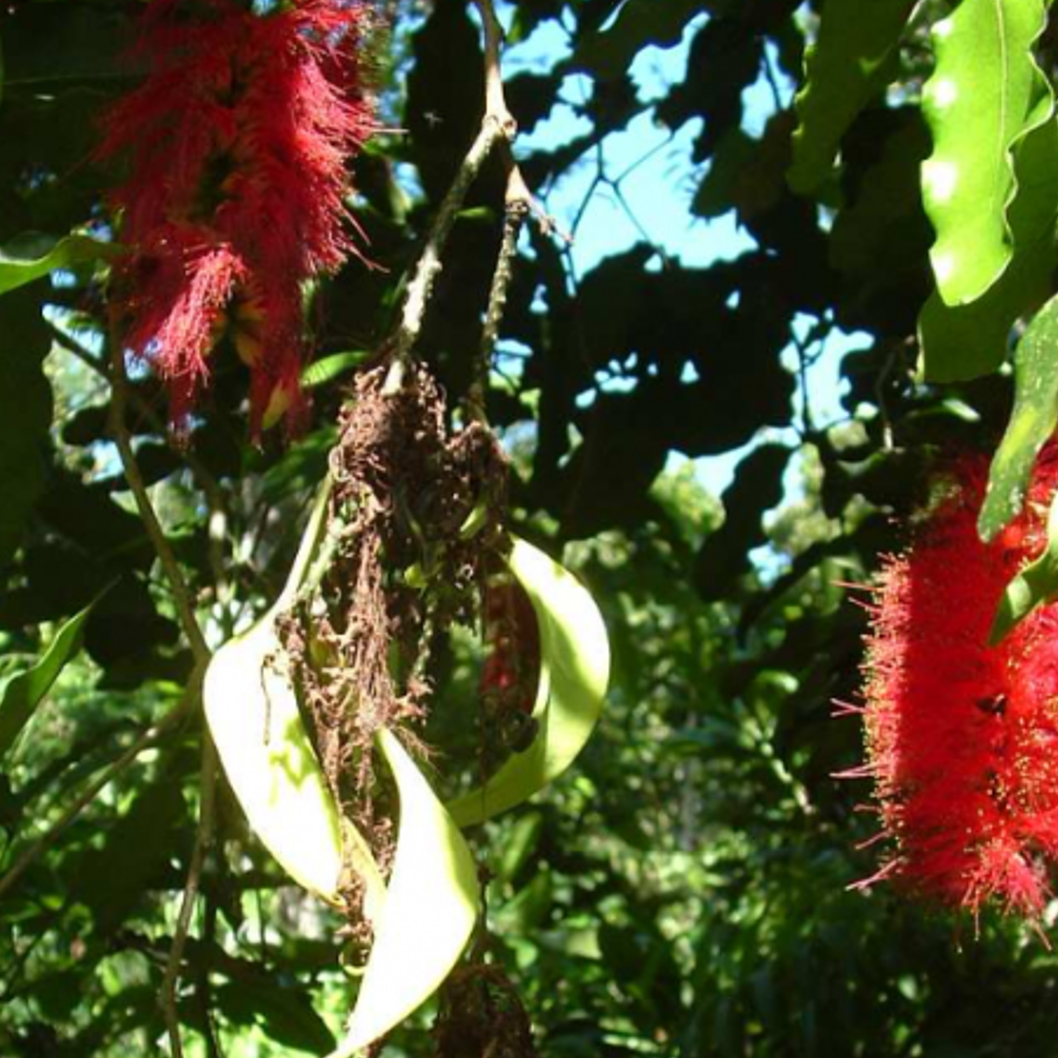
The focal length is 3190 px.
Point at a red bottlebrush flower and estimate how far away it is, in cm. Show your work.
Location: (1000, 706)
Endpoints: (990, 899), (1056, 438)
Size in pixels = sqrt((1056 - 990)^2 + (899 - 438)^2) = 466 px
Actual size: about 12.2 cm
Depth = focal length * actual size / size in pixels = 3190 * 12.2 / 466 = 83.5 cm
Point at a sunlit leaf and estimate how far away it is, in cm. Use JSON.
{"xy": [990, 78], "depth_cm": 73.0}
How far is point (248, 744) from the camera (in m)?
0.657
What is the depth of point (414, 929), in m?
0.609
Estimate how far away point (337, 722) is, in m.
0.681
